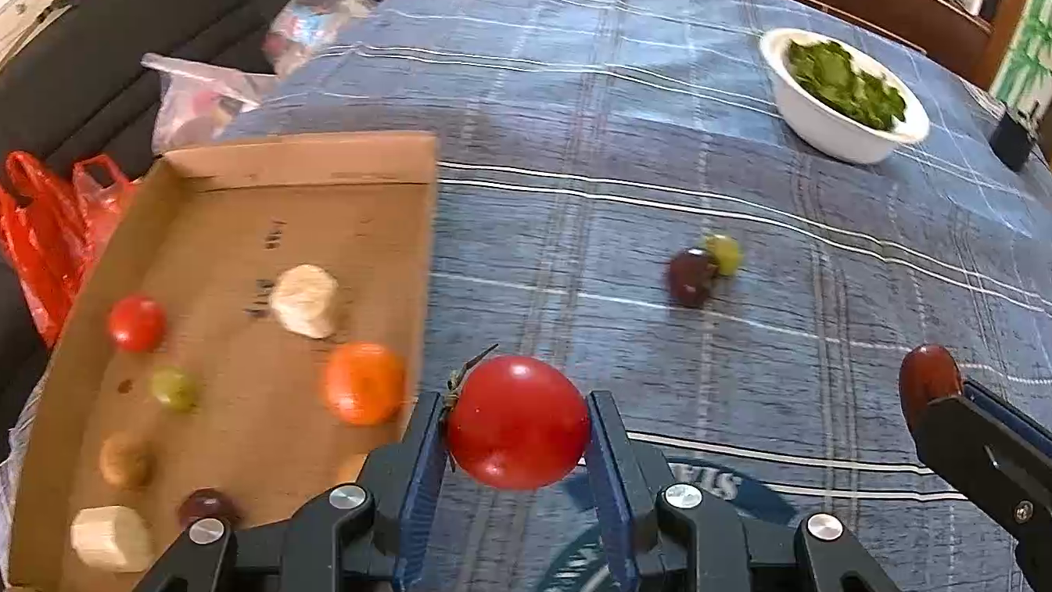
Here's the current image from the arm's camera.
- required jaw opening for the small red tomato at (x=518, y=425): 3.2 cm
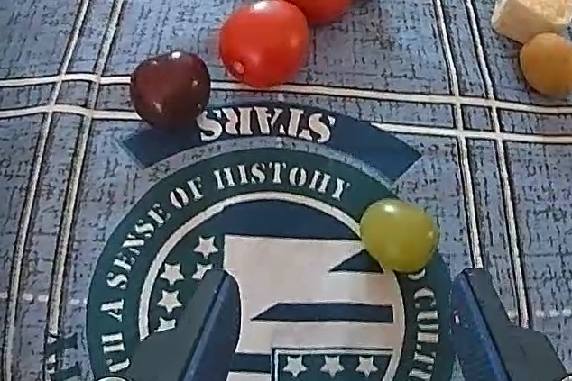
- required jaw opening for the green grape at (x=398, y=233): 2.6 cm
